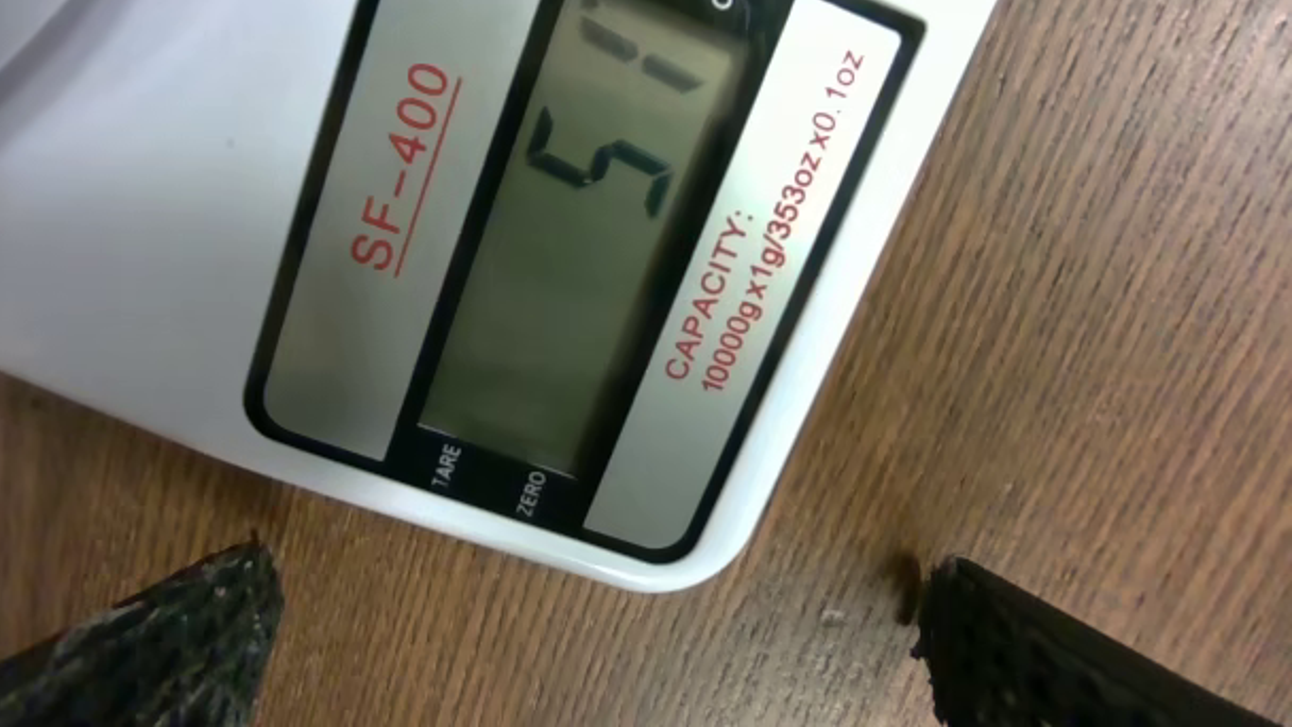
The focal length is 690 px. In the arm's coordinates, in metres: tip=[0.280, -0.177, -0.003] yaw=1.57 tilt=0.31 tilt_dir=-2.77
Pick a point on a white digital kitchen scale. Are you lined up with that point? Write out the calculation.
White digital kitchen scale: pixel (421, 224)
Spot straight below the gripper: (612, 565)
Gap right in the image ≈ -0.019 m
Gap up in the image ≈ 0.050 m
Image right, in the arm's axes = (cos(yaw), sin(yaw)) = (cos(1.57), sin(1.57)) = (0.001, 1.000)
Image up, in the arm's axes = (-sin(yaw), cos(yaw)) = (-1.000, 0.001)
Move = gap right × image right + gap up × image up = -0.019 × (0.001, 1.000) + 0.050 × (-1.000, 0.001) = (-0.050, -0.019) m
Target = tip + move = (0.280, -0.177) + (-0.050, -0.019) = (0.230, -0.196) m
Length of the move = √((-0.050)² + (-0.019)²) = 0.053 m
Lined up (within 0.02 m)? 0.053 ≥ 0.02, so no
